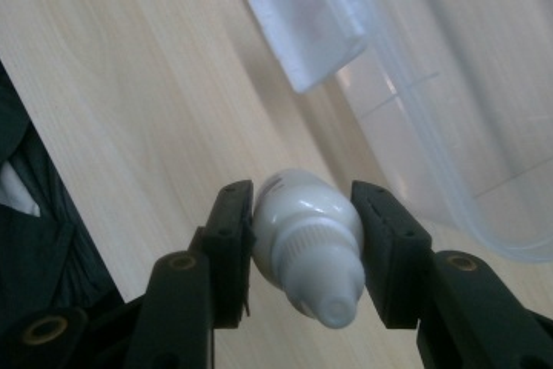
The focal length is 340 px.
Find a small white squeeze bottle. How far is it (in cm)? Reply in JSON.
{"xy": [306, 234], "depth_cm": 7.7}
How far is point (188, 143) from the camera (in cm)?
24.9
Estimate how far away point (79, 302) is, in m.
0.364
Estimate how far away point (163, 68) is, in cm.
24.6
